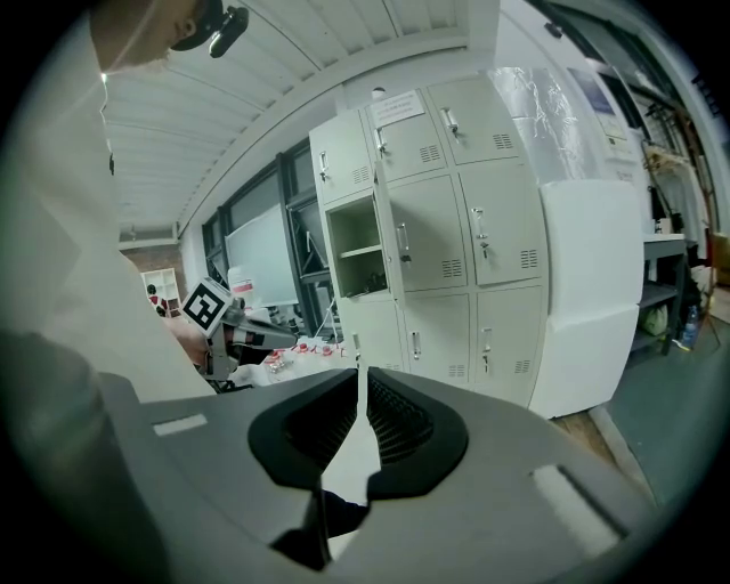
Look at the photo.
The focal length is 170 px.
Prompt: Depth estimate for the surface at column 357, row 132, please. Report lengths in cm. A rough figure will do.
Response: The camera is 62 cm from the surface at column 357, row 132.

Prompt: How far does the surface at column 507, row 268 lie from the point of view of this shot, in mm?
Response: Its depth is about 507 mm.

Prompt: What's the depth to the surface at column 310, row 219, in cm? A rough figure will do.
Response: 176 cm from the camera.

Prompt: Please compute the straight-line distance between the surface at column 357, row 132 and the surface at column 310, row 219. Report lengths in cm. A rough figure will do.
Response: Looks like 127 cm.

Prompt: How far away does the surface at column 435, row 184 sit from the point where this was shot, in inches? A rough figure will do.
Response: Close to 22 in.

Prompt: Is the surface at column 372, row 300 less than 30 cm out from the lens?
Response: Nope

